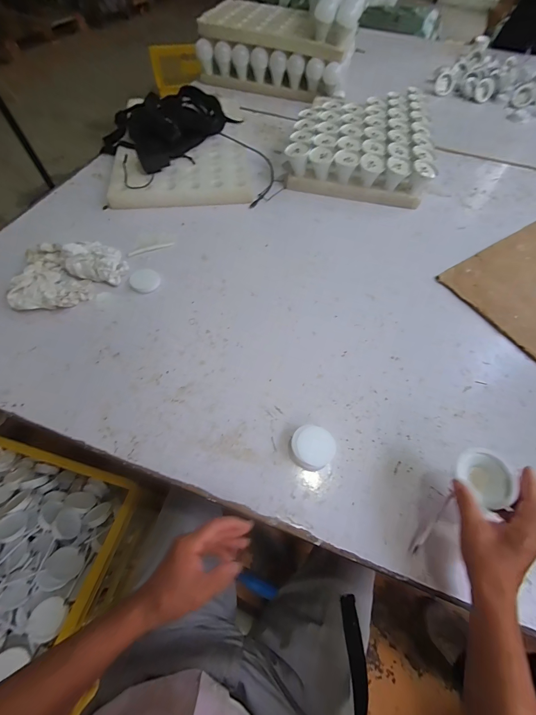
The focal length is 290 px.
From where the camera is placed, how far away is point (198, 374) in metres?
0.53

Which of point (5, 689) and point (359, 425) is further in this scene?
point (359, 425)

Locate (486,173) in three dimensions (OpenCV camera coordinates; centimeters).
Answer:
(68.3, -57.6, 90.2)

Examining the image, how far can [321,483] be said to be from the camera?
0.44 m

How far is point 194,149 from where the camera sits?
837 millimetres

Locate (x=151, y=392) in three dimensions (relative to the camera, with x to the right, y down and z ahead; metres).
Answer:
(-0.205, 0.061, 0.505)

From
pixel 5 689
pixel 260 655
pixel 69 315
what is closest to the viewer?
pixel 5 689

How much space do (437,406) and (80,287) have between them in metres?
0.73

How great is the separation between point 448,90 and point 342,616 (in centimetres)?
177.2

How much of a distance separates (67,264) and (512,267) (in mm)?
992

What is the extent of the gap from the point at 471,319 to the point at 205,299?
565 millimetres

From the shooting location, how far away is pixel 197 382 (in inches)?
20.44

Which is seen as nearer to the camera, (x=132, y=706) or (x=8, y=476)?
(x=132, y=706)

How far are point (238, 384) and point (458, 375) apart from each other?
0.41 meters

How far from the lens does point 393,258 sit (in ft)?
2.26

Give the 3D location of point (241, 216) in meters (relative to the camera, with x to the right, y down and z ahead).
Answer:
(-0.070, -0.371, 0.758)

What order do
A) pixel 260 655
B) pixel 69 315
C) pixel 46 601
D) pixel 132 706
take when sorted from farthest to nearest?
pixel 46 601, pixel 69 315, pixel 260 655, pixel 132 706

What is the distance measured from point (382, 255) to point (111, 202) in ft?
2.29

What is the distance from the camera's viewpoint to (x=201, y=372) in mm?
530

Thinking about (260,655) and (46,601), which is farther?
(46,601)

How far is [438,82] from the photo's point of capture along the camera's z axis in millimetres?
1166

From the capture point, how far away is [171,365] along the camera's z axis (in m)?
0.54

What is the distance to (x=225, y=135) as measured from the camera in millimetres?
872
